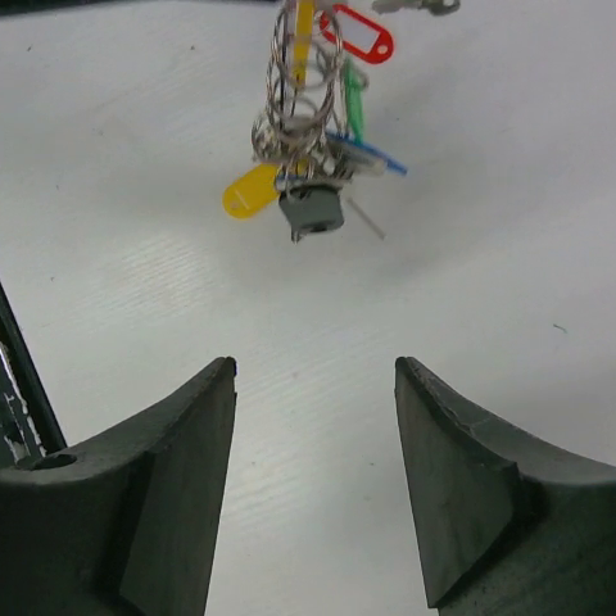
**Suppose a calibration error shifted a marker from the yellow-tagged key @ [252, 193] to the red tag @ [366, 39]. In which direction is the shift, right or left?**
right

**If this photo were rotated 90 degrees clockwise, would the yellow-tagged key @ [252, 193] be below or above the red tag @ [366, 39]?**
above

